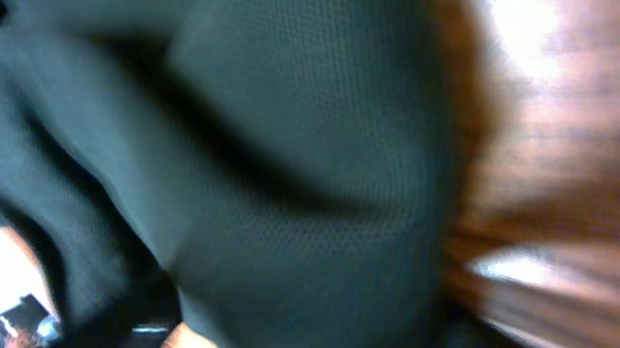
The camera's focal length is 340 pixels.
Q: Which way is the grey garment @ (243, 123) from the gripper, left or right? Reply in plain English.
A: I'm going with left.
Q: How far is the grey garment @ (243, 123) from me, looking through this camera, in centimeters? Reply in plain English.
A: Roughly 8.9 centimetres.
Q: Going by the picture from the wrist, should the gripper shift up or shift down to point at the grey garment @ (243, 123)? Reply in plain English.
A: Nudge it up.
